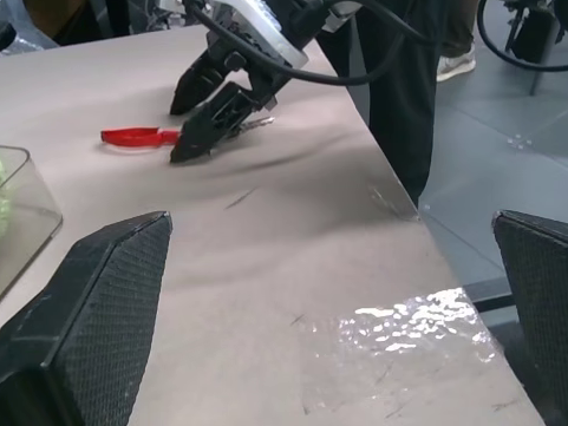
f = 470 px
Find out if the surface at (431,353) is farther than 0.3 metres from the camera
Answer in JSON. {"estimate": false}
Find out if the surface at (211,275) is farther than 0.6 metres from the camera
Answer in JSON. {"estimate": false}
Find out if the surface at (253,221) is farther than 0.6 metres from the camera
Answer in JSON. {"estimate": false}
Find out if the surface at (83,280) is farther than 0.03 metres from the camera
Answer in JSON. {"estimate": true}
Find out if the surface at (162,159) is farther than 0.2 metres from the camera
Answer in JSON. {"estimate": true}
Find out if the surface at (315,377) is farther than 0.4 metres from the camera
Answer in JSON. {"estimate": false}
